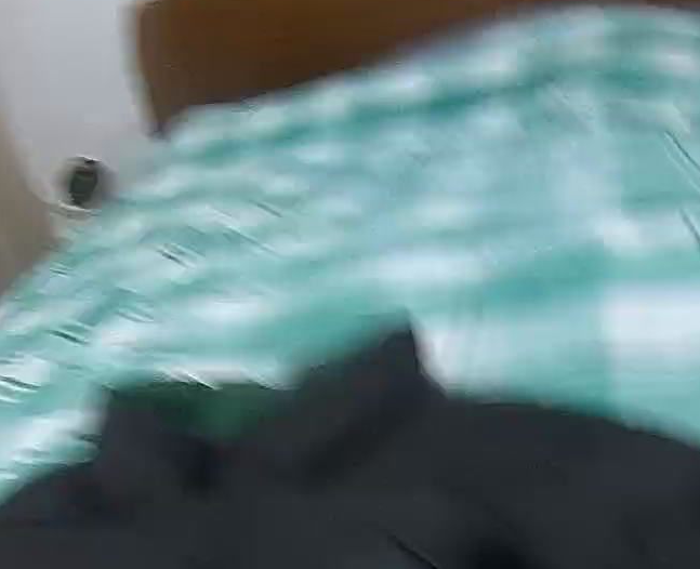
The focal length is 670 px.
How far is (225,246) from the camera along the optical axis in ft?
2.88

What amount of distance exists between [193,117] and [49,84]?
2.821 feet

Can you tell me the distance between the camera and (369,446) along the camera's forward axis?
0.29m

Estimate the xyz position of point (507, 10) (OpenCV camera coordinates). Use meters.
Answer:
(0.324, -0.681, 1.489)

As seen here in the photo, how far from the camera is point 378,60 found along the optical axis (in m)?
1.63

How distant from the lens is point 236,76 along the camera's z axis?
1.77m

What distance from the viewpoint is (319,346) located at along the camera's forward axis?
0.48 metres

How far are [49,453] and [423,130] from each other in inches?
35.85

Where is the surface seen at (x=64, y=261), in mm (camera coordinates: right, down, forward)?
(-583, -84, 1275)

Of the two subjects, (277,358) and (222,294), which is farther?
(222,294)

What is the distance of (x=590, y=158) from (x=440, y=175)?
0.20 metres

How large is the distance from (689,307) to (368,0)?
1445 millimetres

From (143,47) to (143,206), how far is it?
770 mm

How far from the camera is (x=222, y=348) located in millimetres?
545

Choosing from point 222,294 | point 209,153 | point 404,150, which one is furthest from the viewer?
point 209,153

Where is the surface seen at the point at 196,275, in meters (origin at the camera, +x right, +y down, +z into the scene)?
(-0.186, -0.019, 0.798)

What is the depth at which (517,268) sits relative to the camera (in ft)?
1.64

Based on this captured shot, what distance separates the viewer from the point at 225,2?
1725mm

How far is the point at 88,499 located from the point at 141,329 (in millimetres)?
349

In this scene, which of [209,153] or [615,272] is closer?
[615,272]

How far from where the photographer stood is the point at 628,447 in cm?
22.9

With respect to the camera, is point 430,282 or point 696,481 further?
point 430,282

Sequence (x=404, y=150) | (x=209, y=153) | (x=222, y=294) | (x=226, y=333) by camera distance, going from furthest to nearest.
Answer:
(x=209, y=153)
(x=404, y=150)
(x=222, y=294)
(x=226, y=333)
